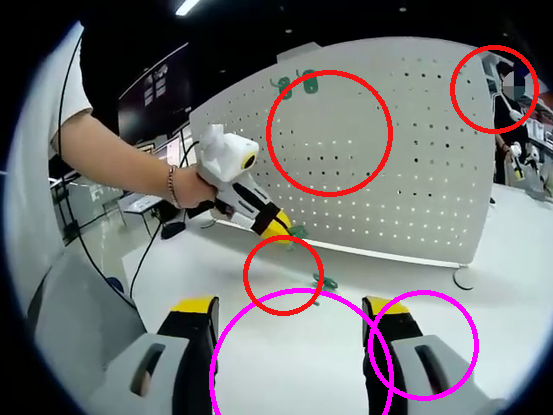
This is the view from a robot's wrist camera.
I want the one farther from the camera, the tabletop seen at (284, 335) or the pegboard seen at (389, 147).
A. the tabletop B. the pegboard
B. the pegboard
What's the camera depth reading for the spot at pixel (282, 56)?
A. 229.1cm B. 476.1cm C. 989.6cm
A. 229.1cm
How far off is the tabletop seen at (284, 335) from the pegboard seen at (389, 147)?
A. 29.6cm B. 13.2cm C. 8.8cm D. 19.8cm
A. 29.6cm
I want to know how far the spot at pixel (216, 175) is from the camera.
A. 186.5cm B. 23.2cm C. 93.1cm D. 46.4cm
B. 23.2cm
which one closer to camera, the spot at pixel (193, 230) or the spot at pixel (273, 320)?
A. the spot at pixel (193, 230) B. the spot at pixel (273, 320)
B. the spot at pixel (273, 320)
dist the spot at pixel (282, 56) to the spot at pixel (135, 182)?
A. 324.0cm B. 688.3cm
A. 324.0cm
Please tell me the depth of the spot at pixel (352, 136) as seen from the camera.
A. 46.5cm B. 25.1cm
B. 25.1cm
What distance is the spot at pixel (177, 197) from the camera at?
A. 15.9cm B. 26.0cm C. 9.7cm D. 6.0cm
B. 26.0cm
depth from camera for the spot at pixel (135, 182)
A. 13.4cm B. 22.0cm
B. 22.0cm
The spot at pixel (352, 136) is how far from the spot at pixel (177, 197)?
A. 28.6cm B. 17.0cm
A. 28.6cm
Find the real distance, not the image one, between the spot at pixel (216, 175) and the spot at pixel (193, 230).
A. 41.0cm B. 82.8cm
A. 41.0cm
